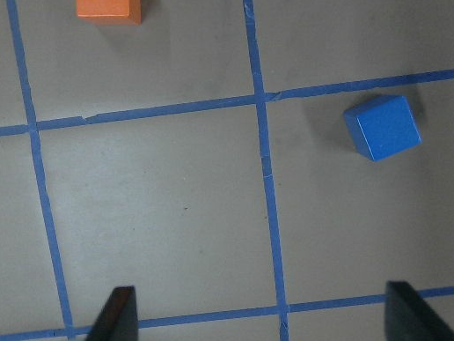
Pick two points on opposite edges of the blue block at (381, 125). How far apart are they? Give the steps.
Actual span ≈ 5.8 cm
Opposite edges: (371, 99), (393, 153)
Apparent span = √((393 − 371)² + (153 − 99)²) = 58 px
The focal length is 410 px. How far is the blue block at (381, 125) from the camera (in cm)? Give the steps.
Distance from the camera = focal length × actual span / apparent span = 410 × 5.8 / 58 = 41.0 cm
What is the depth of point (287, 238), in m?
0.452
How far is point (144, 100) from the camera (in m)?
0.434
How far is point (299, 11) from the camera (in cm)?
41.9
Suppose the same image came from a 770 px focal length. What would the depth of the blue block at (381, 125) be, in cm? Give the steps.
Distance from the camera = focal length × actual span / apparent span = 770 × 5.8 / 58 = 77.0 cm
